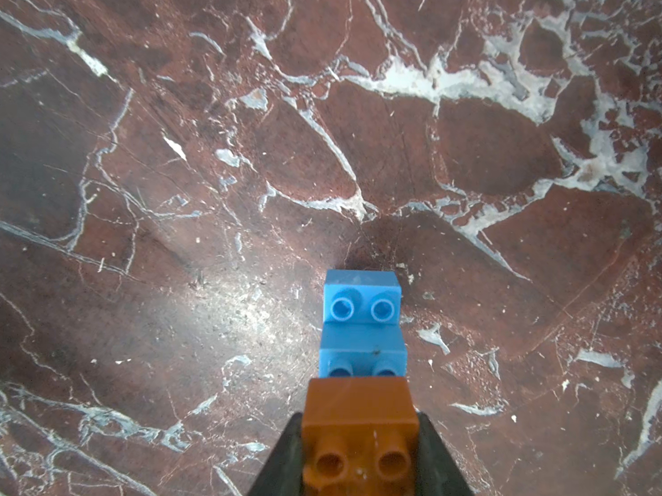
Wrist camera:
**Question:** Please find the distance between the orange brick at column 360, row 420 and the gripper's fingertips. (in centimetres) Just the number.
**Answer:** 1.9

